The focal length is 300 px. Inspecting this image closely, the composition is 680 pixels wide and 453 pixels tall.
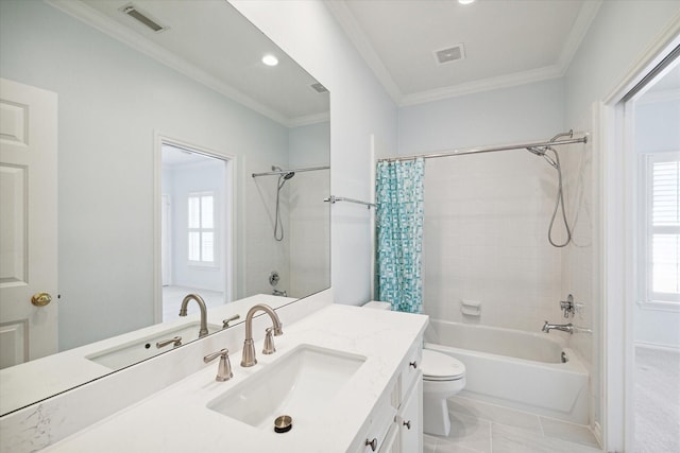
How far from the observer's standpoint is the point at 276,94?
140cm

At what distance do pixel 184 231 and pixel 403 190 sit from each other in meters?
1.91

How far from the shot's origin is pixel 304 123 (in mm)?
1568

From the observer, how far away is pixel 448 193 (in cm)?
300

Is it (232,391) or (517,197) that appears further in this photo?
(517,197)

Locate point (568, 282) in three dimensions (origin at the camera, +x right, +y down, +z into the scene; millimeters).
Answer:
(1849, 455, 2385)

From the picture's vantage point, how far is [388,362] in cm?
100

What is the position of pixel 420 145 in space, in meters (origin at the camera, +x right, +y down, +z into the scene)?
(0.84, -0.85, 3.09)

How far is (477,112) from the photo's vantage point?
285 cm

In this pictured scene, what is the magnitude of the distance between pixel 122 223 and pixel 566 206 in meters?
2.95

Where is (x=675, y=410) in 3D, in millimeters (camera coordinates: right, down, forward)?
(2255, 1237, 1987)

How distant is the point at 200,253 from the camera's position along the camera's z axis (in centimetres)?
100

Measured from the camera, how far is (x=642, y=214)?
2.44 m

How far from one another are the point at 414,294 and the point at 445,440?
3.29ft

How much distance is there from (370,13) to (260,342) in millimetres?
2073

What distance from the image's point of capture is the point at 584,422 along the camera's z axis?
192cm

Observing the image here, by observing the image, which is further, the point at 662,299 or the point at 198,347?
the point at 662,299

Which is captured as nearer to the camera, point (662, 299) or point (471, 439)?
point (471, 439)

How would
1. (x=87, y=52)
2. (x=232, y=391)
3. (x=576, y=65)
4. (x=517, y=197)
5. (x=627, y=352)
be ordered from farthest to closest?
(x=517, y=197)
(x=576, y=65)
(x=627, y=352)
(x=232, y=391)
(x=87, y=52)

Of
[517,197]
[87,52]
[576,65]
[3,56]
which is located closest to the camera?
[3,56]

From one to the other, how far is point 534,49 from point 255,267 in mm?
2649

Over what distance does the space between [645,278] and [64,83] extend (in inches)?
144

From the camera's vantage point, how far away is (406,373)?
1184 millimetres
